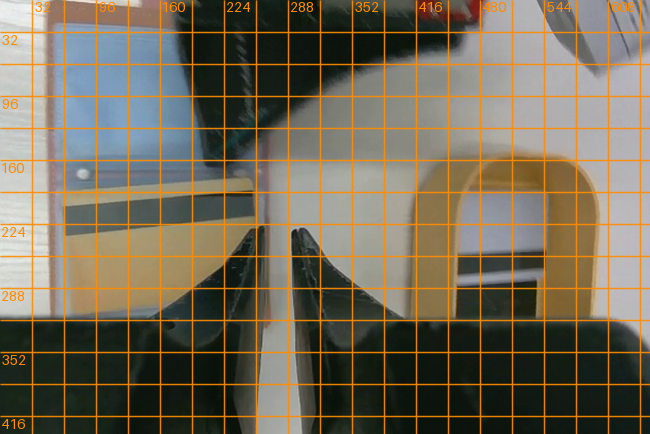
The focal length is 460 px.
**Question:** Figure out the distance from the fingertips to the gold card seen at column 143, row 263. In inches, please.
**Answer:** about 3.4in

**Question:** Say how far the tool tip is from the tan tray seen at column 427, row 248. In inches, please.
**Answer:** about 5.1in

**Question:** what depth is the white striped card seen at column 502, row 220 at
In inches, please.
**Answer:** about 10.6in

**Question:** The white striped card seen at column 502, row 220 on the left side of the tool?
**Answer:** no

